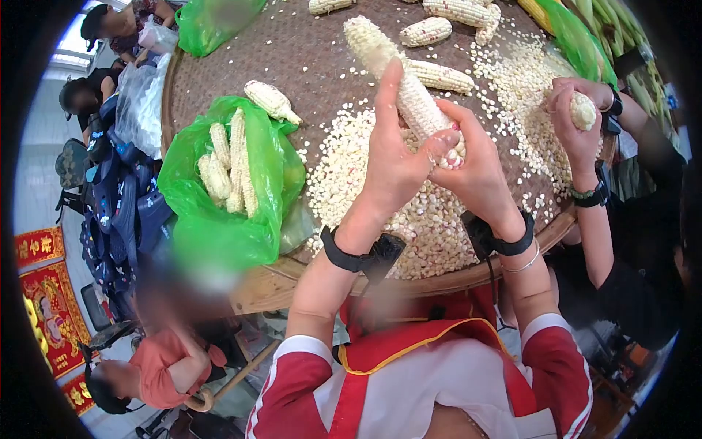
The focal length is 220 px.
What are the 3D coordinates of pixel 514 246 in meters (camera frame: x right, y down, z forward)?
(0.177, 0.034, 0.204)

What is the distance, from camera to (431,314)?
1.100ft

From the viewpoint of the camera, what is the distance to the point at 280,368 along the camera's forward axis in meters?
0.198

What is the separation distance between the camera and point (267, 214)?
307 mm

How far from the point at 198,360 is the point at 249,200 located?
715 mm

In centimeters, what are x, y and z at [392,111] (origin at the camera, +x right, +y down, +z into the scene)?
(2.9, -8.3, 16.5)

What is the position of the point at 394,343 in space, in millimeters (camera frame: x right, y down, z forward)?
(48, 162, 250)

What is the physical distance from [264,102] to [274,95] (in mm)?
24

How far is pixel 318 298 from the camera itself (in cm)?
27.0

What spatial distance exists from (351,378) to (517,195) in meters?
0.380

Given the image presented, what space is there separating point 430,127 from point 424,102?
2.4 cm

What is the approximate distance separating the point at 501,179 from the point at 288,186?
315 mm

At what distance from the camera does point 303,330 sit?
266 millimetres

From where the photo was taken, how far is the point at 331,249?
0.255m

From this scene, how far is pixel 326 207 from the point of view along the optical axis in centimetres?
39.1

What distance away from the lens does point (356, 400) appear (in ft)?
0.546

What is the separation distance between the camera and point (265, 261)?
0.992 ft

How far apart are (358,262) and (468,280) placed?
193 millimetres
